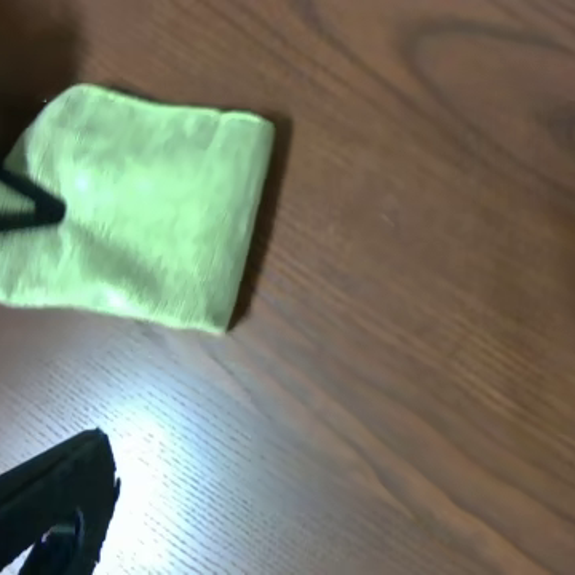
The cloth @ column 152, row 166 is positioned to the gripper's left.
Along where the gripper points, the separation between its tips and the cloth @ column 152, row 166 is 0.245m.
